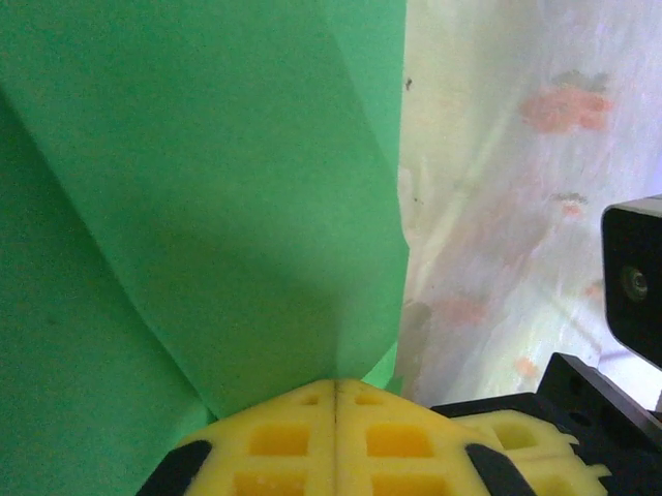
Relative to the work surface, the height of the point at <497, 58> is 0.0 in.
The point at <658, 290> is 2.0 in above the work surface.
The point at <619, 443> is 2.1 in above the work surface.
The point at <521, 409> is 1.1 in above the work surface.
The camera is 2.1 in above the work surface.
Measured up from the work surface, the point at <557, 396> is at 1.3 in.
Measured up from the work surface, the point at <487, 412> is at 0.8 in.
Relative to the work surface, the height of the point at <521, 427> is 1.2 in.
